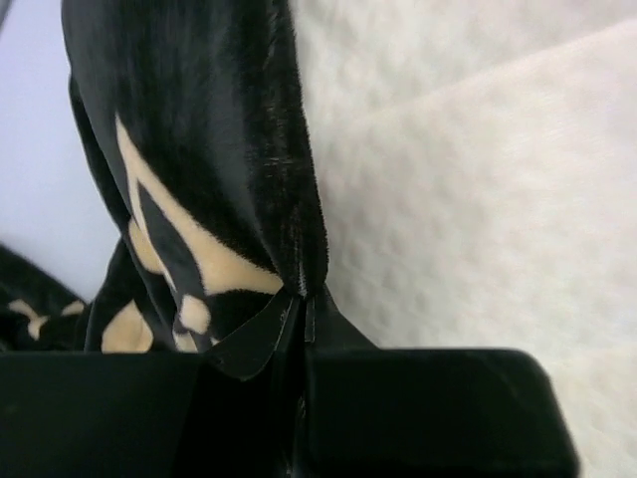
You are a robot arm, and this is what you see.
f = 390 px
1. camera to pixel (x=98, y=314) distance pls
276mm
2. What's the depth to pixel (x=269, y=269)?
140mm
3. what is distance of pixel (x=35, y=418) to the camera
30mm
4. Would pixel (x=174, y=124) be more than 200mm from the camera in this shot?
No
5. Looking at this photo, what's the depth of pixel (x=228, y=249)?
141mm
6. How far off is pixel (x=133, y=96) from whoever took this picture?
139mm
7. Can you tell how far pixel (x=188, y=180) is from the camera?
139mm
